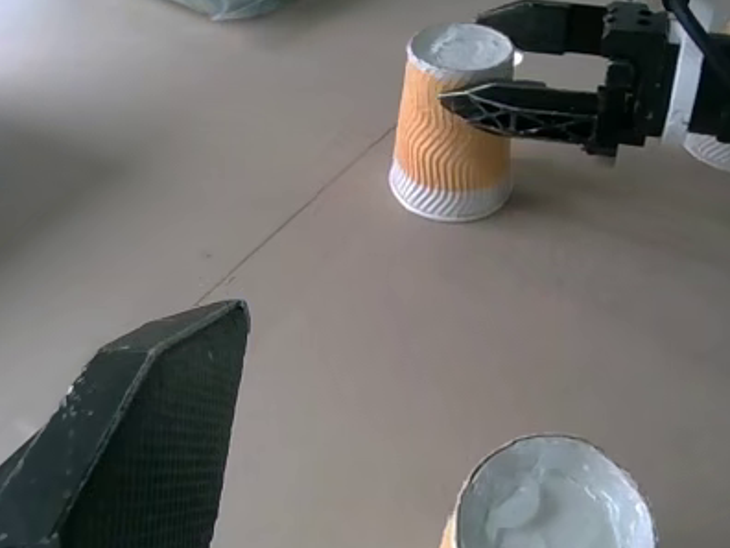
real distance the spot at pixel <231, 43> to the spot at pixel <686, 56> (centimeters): 31.6
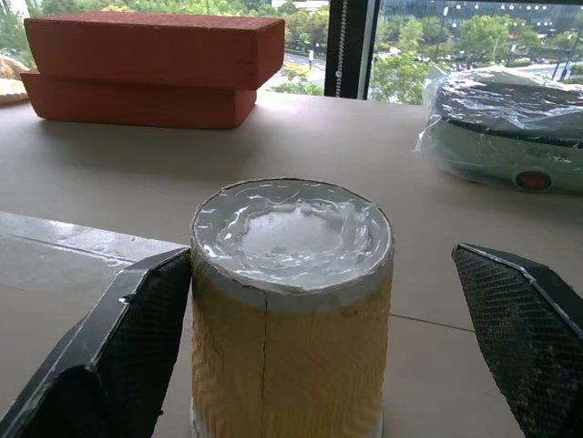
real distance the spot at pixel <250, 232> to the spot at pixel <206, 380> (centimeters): 4.0
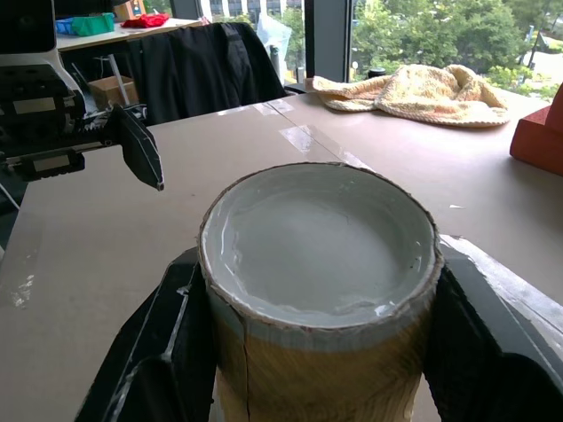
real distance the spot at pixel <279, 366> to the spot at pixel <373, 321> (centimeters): 1.9
